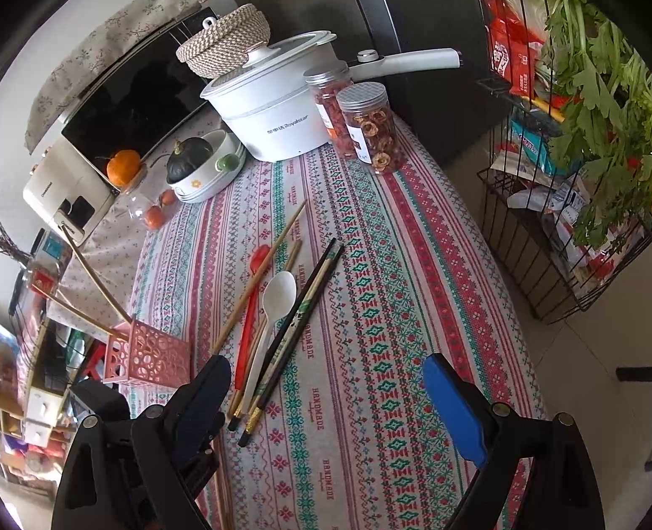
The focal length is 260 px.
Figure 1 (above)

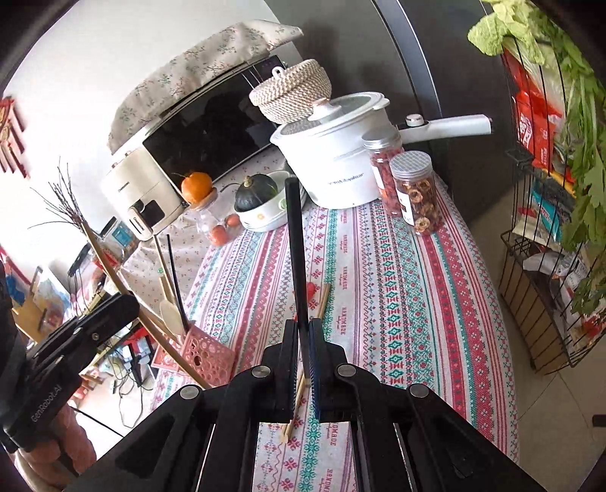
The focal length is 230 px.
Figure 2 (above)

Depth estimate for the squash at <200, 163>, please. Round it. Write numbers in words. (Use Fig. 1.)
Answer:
Forty-one centimetres
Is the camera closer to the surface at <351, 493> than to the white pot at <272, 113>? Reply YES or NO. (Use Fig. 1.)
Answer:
YES
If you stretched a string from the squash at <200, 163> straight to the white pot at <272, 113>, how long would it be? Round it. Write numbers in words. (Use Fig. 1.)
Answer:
Seventeen centimetres
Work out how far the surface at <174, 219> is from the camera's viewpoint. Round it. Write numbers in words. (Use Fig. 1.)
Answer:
Forty-eight centimetres
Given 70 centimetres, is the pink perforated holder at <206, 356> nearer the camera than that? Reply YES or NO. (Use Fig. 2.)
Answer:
YES
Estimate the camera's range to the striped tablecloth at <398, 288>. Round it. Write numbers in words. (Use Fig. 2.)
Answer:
Twenty-nine centimetres
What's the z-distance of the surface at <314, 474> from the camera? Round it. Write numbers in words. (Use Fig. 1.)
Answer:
Eighteen centimetres
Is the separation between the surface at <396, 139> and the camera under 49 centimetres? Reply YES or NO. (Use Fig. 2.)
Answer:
YES
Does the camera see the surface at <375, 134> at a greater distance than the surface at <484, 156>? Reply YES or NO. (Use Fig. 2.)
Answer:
NO
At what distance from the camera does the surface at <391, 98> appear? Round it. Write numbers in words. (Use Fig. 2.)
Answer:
Forty-six centimetres
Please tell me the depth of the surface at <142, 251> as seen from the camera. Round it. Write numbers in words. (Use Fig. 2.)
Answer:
Sixty-eight centimetres
